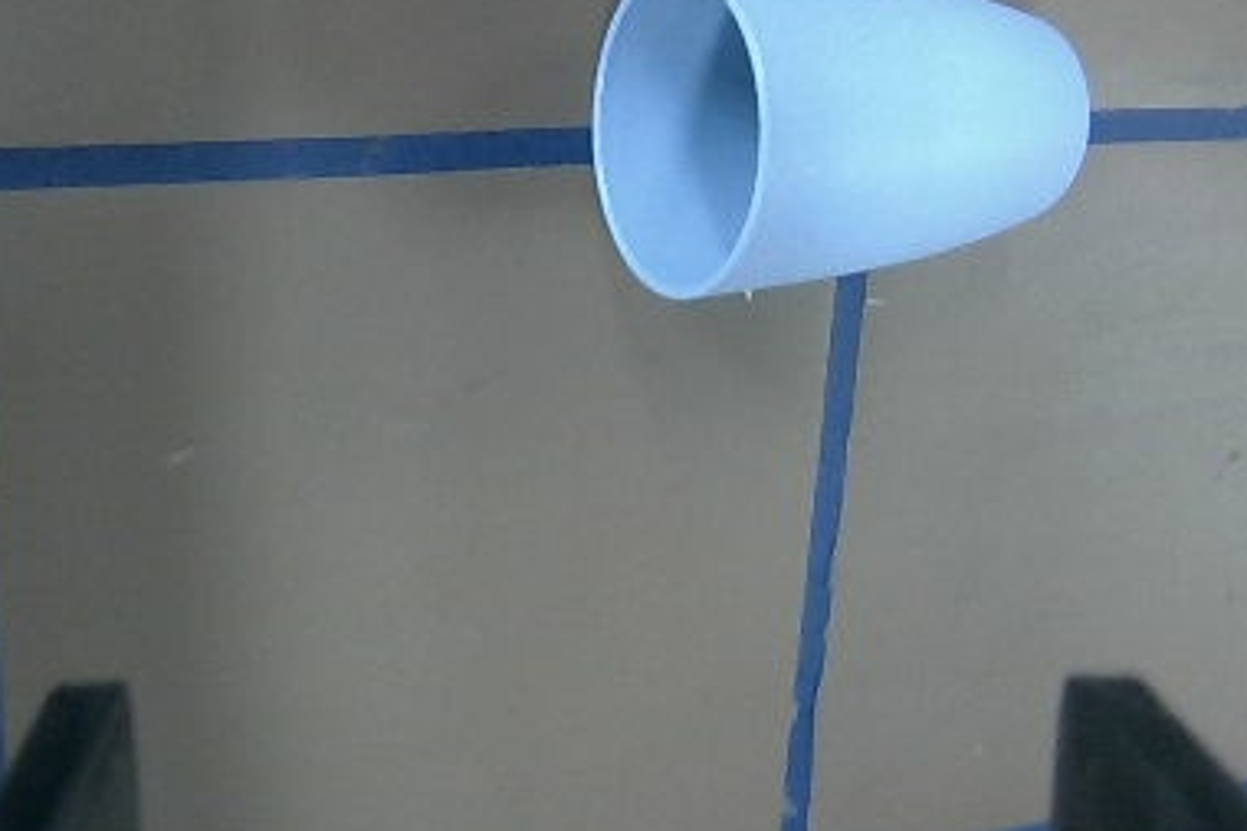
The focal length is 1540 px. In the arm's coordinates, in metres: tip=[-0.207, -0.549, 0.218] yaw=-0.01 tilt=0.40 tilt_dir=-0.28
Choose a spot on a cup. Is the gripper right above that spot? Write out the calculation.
Cup: at (802, 123)
Where the gripper would land: (179, 224)
Error right in the picture ≈ 0.123 m
Error up in the picture ≈ 0.028 m
Picture right, in the arm's axes = (cos(yaw), sin(yaw)) = (cos(-0.01), sin(-0.01)) = (1.000, -0.010)
Picture up, in the arm's axes = (-sin(yaw), cos(yaw)) = (0.010, 1.000)
Move = error right × picture right + error up × picture up = 0.123 × (1.000, -0.010) + 0.028 × (0.010, 1.000) = (0.123, 0.027) m
New position = tip + move = (-0.207, -0.549) + (0.123, 0.027) = (-0.084, -0.522) m
Length of the move = √(0.123² + 0.027²) = 0.126 m
Lined up (within 0.02 m)? 0.126 ≥ 0.02, so no
